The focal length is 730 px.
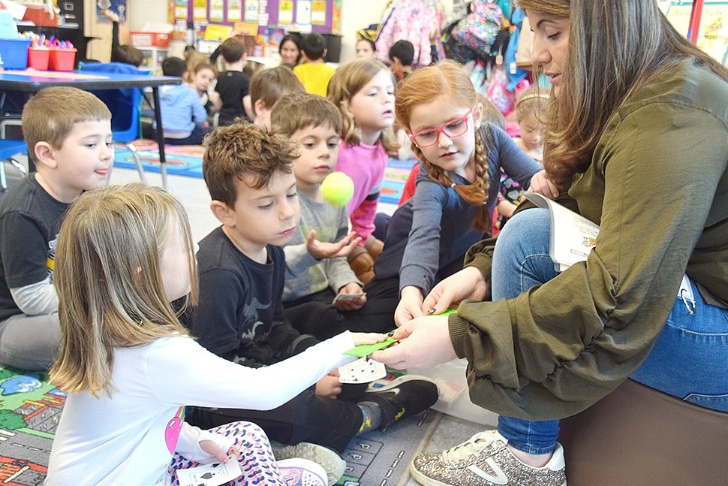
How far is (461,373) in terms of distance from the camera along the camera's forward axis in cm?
171

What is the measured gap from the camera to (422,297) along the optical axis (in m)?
1.57

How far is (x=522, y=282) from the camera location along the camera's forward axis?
3.90 ft

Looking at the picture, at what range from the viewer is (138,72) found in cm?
382

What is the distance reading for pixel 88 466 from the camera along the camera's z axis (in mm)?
1022

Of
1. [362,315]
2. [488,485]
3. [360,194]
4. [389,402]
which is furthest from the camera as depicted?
[360,194]

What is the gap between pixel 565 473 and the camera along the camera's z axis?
4.30ft

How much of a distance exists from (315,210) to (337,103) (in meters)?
0.67

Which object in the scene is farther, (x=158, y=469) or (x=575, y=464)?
(x=575, y=464)

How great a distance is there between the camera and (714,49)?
12.9 feet

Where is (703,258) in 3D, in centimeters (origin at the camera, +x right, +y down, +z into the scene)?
(51, 2, 107)

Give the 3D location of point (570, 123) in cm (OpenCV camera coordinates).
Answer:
(33, -19, 113)

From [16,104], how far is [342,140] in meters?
1.91

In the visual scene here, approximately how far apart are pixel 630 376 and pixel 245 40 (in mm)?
6340

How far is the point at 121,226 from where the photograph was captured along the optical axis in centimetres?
102

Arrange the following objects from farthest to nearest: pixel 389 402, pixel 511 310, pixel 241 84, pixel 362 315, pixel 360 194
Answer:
pixel 241 84 → pixel 360 194 → pixel 362 315 → pixel 389 402 → pixel 511 310

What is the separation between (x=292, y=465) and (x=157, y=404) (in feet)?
1.00

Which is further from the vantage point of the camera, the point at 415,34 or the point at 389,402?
the point at 415,34

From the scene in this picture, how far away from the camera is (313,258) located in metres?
1.88

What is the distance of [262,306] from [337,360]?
1.48 ft

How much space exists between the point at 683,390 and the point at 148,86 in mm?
2724

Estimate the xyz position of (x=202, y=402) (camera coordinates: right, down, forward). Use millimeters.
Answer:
(-231, 229, 1044)

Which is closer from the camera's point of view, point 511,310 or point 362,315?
point 511,310
